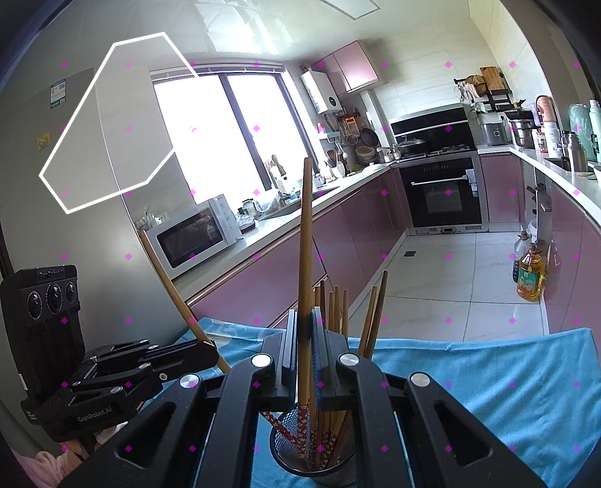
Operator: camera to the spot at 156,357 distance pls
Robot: 0.11 m
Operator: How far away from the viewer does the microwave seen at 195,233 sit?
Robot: 0.90 m
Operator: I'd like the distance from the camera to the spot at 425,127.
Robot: 1.77 m
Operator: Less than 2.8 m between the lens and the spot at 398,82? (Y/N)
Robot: Y
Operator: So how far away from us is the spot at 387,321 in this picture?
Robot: 1.30 m
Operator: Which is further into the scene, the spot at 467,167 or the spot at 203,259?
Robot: The spot at 467,167
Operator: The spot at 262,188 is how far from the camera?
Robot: 1.74 m
